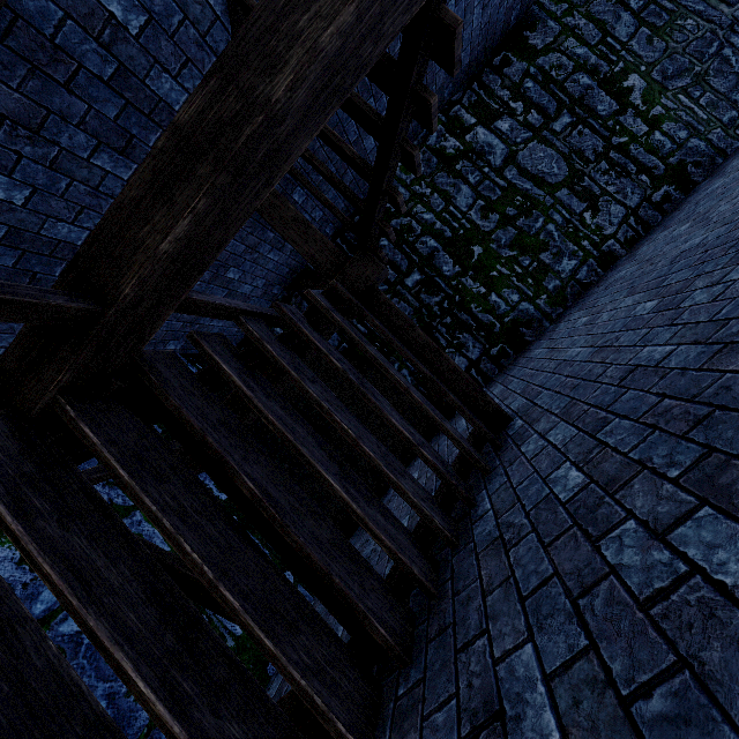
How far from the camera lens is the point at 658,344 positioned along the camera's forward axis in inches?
95.2

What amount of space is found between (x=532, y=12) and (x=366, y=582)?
873 cm

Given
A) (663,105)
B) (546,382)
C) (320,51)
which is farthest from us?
(663,105)

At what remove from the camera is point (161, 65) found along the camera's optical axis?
9.25 ft

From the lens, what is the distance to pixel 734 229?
3.00 meters

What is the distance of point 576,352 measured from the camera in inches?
148

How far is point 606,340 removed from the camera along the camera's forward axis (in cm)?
332

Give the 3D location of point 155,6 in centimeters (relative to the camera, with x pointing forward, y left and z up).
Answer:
(253, 147, 249)

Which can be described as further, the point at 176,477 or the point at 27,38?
the point at 27,38

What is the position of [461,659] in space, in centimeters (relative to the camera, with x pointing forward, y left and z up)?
(153, -38, -120)

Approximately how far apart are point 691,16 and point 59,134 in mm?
8755

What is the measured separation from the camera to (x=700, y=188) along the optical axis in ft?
17.9

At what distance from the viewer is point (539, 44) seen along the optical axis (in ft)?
20.3

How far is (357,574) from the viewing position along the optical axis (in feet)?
6.54

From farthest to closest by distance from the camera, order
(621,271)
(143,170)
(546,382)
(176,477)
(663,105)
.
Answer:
1. (663,105)
2. (621,271)
3. (546,382)
4. (176,477)
5. (143,170)

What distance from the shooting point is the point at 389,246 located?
6.84 metres

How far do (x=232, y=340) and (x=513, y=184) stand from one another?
585 cm

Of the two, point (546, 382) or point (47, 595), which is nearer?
point (47, 595)

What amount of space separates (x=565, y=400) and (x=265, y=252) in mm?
4742

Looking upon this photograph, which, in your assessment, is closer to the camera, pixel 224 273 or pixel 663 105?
pixel 224 273

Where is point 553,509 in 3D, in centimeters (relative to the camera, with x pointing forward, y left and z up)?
(187, -93, -71)

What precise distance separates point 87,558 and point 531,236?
697cm

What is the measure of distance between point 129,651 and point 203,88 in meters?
2.14
